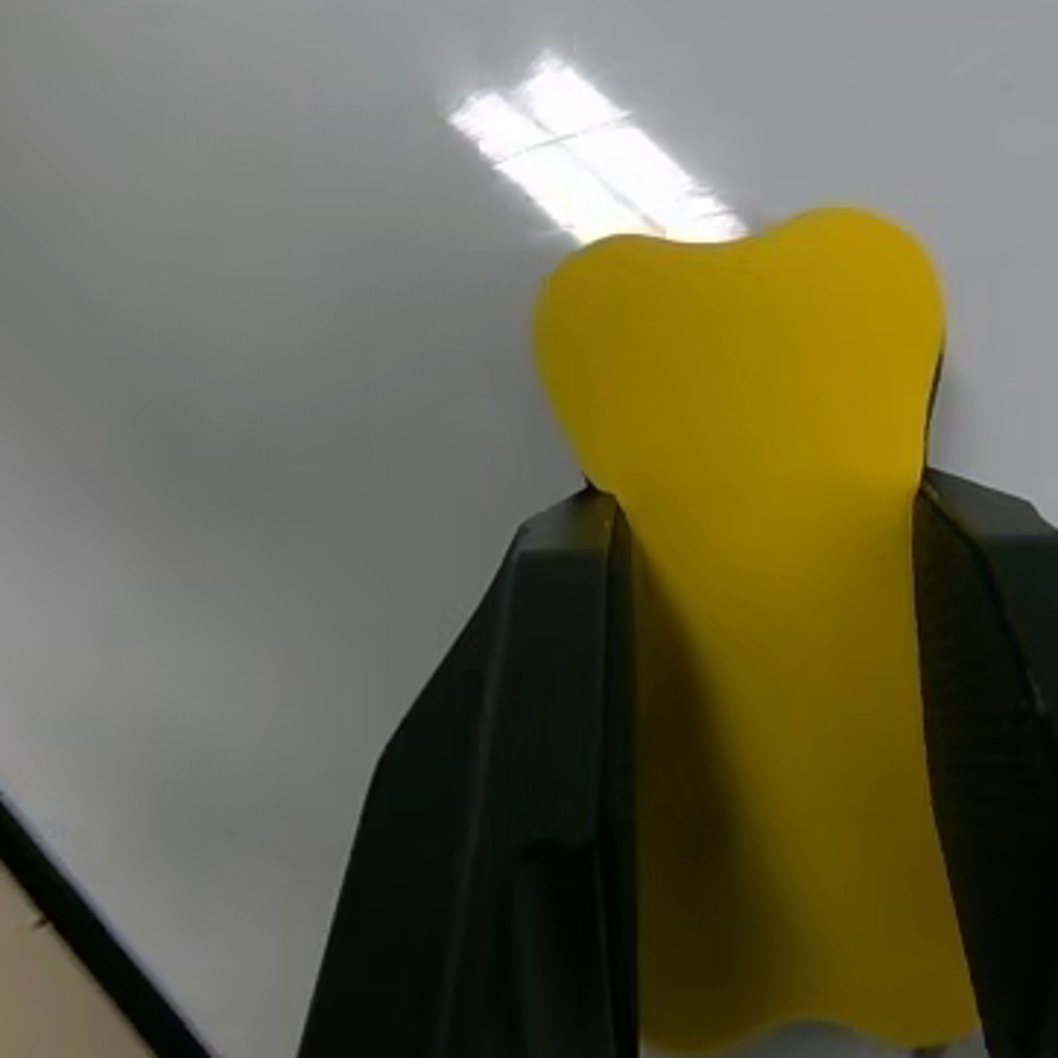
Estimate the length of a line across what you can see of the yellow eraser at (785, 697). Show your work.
Real size ~ 6.4 cm
Edges: (728, 242), (826, 1022)
Size in the image = sqrt((826 - 728)**2 + (1022 - 242)**2) = 786 px
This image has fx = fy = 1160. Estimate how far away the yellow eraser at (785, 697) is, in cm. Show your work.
Distance from the camera = focal length * real size / size in the image = 1160 * 6.4 / 786 = 9.4 cm
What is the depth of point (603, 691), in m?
0.069
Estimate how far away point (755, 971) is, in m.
0.092
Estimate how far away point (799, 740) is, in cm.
9.3
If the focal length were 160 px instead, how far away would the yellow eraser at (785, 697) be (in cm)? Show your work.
Distance from the camera = focal length * real size / size in the image = 160 * 6.4 / 786 = 1.3 cm
